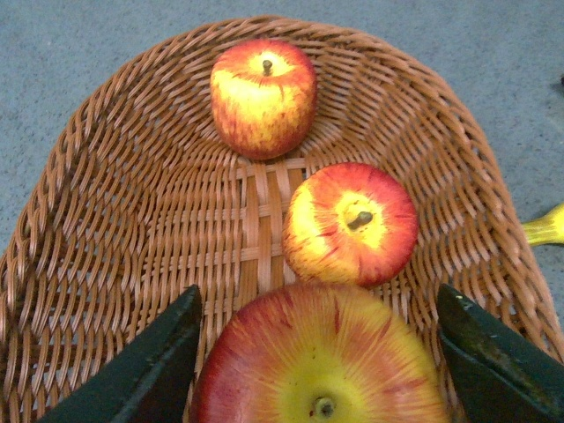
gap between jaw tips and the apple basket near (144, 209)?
16.0 cm
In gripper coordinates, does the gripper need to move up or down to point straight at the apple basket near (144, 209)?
down
